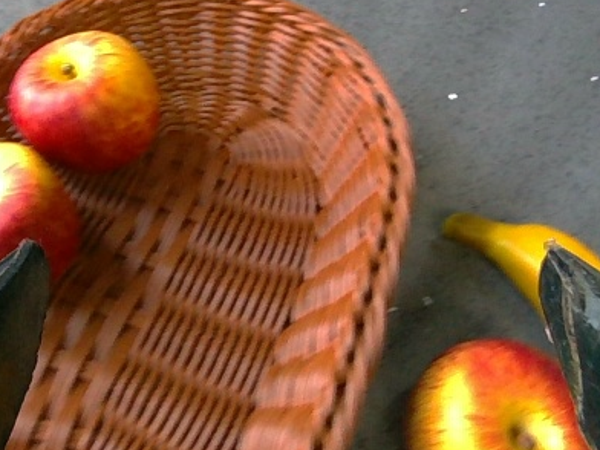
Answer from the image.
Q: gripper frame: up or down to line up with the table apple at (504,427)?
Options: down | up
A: down
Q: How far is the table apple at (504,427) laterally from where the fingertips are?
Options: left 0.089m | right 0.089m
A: right 0.089m
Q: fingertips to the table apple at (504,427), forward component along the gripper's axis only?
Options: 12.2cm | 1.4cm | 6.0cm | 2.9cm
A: 6.0cm
